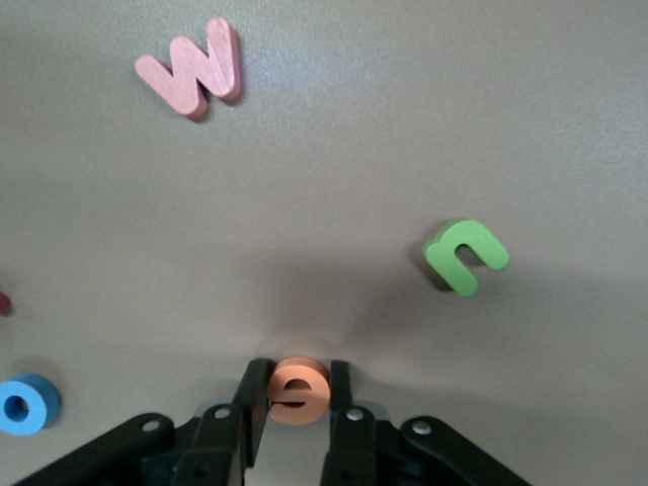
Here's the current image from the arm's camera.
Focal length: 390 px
The distance between the lens and point x=265, y=469 is 16.6 cm.
In camera coordinates, point x=226, y=285 has a depth of 15.3 cm.
The z-distance from the camera to point x=597, y=161 is 13.9 cm.
Point x=245, y=243 and point x=107, y=30 sit about 9.1 cm from each other.
Measured from the camera, point x=245, y=243 is 15.0 cm away.
Point x=616, y=51 sits 13.3 cm from the camera.
The depth at point x=537, y=139 is 13.8 cm.
Point x=107, y=30 is at a depth of 14.0 cm.
